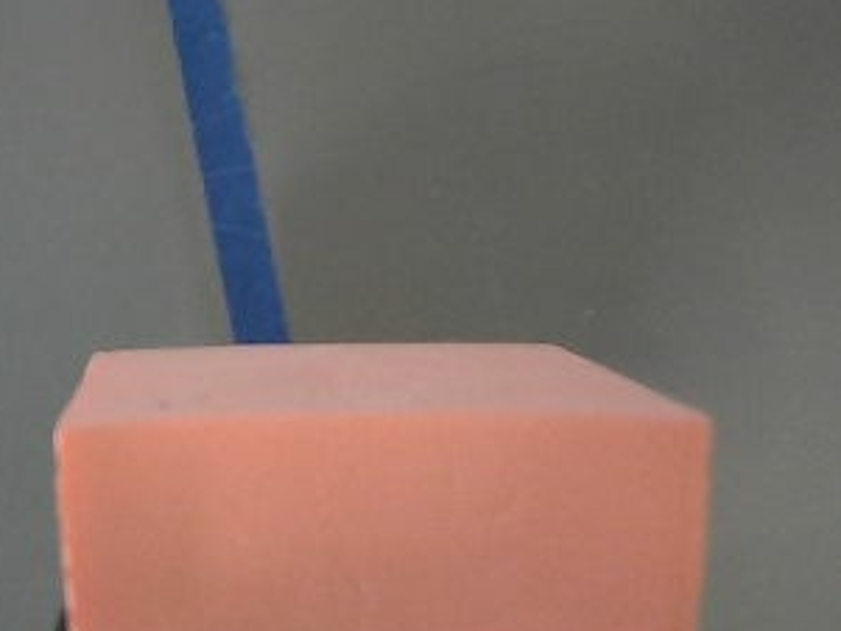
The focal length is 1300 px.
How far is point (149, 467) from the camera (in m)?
0.118
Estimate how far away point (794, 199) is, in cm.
22.8
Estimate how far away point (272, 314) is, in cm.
23.5
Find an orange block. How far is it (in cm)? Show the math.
Position in the image: (381, 582)
Edges: (68, 607), (697, 607)
Span in pixels = 697 - 68 = 629 px
Physical span ≈ 5.8 cm
Distance from the camera = focal length * physical span / span in pixels = 1300 * 5.8 / 629 = 12.0 cm
